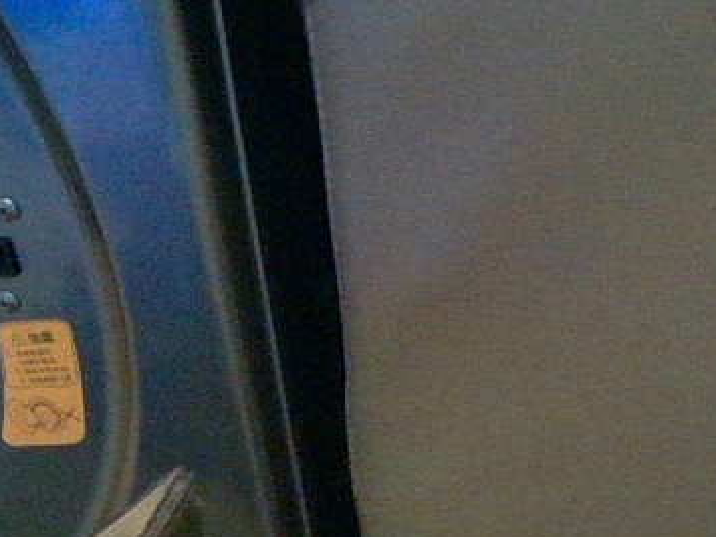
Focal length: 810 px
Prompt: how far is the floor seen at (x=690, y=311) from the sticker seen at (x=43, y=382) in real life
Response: approx. 25.5 centimeters

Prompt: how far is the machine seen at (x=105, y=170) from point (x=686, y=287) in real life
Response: approx. 20.3 centimeters

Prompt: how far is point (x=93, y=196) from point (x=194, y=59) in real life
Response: approx. 6.1 centimeters

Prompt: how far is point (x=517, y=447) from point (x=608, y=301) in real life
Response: approx. 7.7 centimeters

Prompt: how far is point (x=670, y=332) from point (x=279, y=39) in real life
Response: approx. 17.6 centimeters

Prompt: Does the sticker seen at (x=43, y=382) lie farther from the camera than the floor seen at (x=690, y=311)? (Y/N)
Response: Y

